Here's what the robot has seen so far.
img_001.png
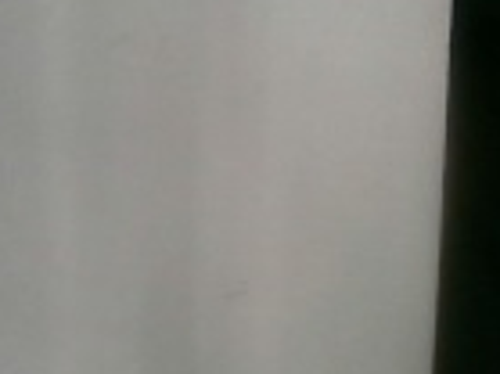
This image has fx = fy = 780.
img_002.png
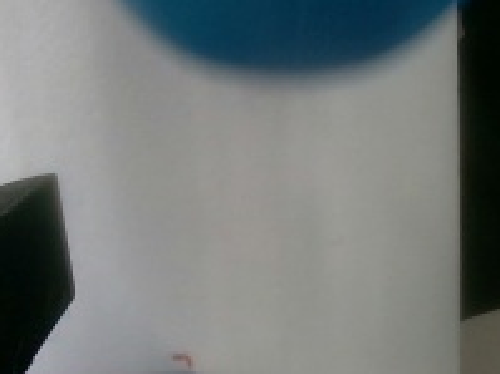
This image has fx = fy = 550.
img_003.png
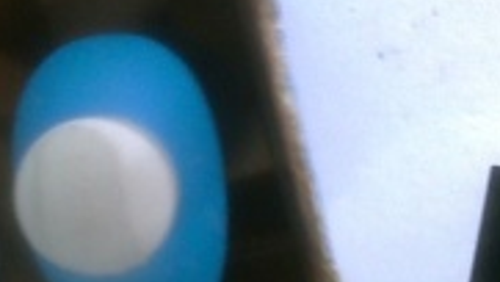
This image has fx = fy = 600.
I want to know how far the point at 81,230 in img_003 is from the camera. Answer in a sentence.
The point at 81,230 in img_003 sits 11.9cm from the camera.
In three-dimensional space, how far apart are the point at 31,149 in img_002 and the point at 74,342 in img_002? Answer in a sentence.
The straight-line distance between the point at 31,149 in img_002 and the point at 74,342 in img_002 is 10.3cm.
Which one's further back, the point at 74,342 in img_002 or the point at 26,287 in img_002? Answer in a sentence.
Given the point at 74,342 in img_002 and the point at 26,287 in img_002, the farther one from the lens is the point at 74,342 in img_002.
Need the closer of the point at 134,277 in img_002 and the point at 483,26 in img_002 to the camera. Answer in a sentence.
Looking at the point at 134,277 in img_002 and the point at 483,26 in img_002, the camera sits closer to the point at 134,277 in img_002.
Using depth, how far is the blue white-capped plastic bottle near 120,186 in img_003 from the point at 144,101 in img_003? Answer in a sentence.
The distance separating the blue white-capped plastic bottle near 120,186 in img_003 and the point at 144,101 in img_003 is roughly 2.1cm.
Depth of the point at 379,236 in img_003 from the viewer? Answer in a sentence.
The photo places the point at 379,236 in img_003 at a depth of 32.2cm.
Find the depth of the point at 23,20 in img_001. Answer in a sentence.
The point at 23,20 in img_001 sits 21.0cm from the camera.
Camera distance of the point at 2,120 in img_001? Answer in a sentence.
The point at 2,120 in img_001 sits 21.5cm from the camera.
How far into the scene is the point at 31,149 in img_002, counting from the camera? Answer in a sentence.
The camera depth at the point at 31,149 in img_002 is 25.8cm.
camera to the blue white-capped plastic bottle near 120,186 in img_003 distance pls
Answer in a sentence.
The blue white-capped plastic bottle near 120,186 in img_003 has a depth from the camera of 11.8cm.
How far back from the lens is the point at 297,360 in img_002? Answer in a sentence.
Relative to the camera, the point at 297,360 in img_002 sits at a depth of 28.8cm.
